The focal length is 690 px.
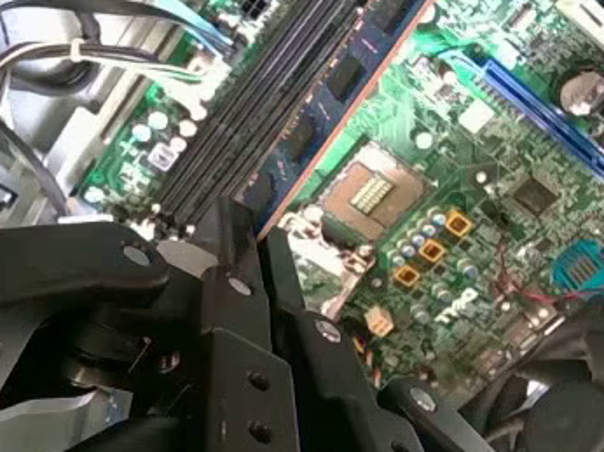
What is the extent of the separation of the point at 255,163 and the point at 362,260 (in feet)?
0.26

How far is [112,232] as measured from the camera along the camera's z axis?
11.2 centimetres

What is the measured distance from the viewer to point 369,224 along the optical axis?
13.99 inches

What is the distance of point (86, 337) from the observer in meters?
0.10

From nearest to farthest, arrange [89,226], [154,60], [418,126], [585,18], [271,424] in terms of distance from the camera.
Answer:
[271,424] → [89,226] → [154,60] → [585,18] → [418,126]

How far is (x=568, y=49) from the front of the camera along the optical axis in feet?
1.08

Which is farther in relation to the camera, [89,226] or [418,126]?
[418,126]

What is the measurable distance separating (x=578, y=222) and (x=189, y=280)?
0.30 m

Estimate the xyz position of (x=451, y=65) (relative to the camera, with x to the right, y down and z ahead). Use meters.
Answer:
(0.066, -0.071, 0.324)

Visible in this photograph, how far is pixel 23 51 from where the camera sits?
0.25m

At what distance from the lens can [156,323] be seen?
0.353ft

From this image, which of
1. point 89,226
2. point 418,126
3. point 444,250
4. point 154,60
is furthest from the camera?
point 444,250

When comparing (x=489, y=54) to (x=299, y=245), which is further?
(x=299, y=245)

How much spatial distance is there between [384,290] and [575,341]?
0.311 ft

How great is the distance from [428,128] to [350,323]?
4.47 inches

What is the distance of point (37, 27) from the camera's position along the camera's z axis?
30.4 cm

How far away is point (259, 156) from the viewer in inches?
12.87

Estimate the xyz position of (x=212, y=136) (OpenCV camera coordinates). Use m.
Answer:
(-0.042, -0.041, 0.320)

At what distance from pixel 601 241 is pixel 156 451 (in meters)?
0.34

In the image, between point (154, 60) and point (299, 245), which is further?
point (299, 245)

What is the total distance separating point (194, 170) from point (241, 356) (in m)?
0.24

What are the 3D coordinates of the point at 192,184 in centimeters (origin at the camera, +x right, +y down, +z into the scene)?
(-5.3, -2.0, 32.9)

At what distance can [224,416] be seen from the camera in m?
0.08
